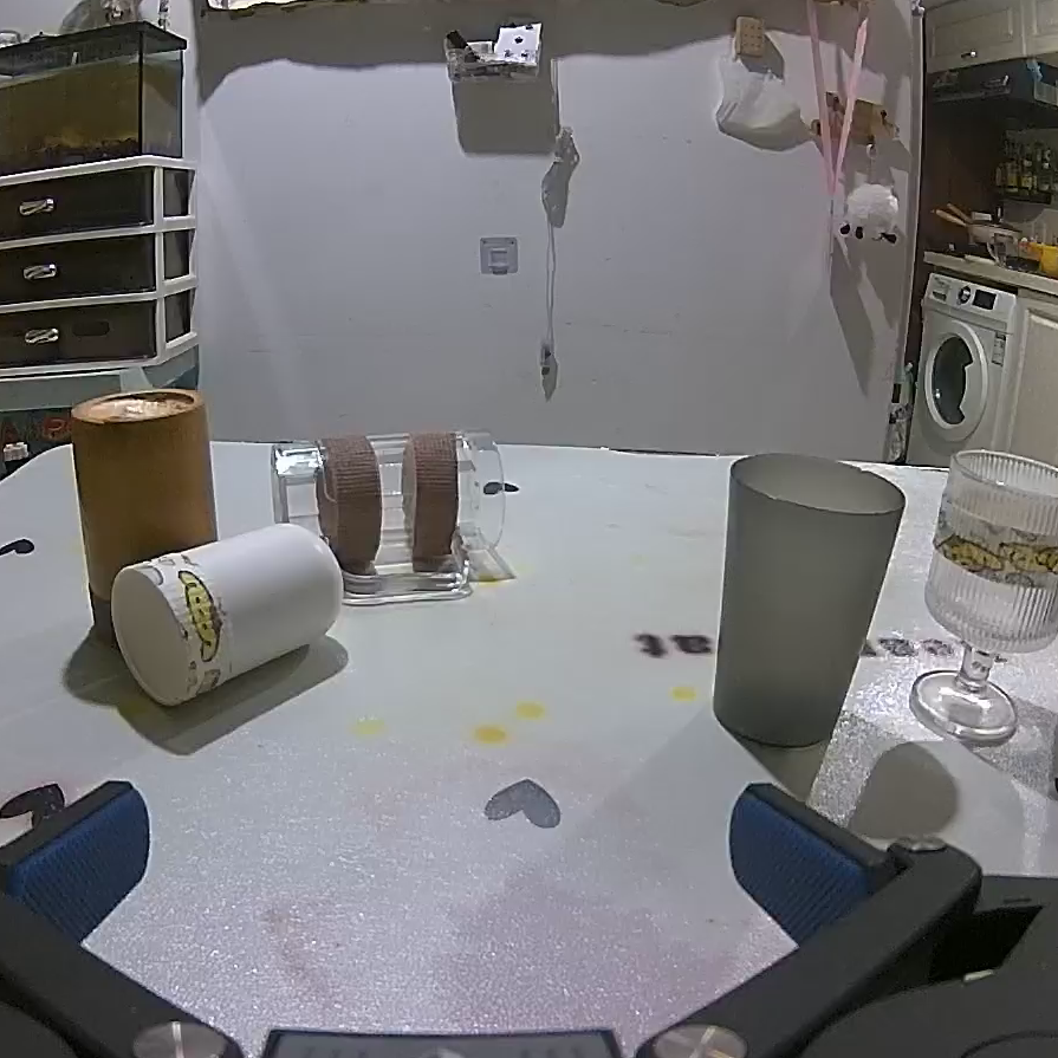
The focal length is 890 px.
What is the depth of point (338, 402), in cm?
136.2
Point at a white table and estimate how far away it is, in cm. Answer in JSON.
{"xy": [442, 858], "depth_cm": 30.1}
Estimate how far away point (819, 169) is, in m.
1.15
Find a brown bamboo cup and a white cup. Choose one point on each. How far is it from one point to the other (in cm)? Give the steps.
Brown bamboo cup: at (143, 510), depth ≈ 40.3 cm
White cup: at (229, 610), depth ≈ 37.2 cm
Gap in the image plane ≈ 6.9 cm
Depth gap = 40.3 - 37.2 = 3.1 cm
Distance = √(gap in the image plane² + depth gap²) = √(6.9² + 3.1²) = 7.6 cm
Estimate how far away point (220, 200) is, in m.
1.23
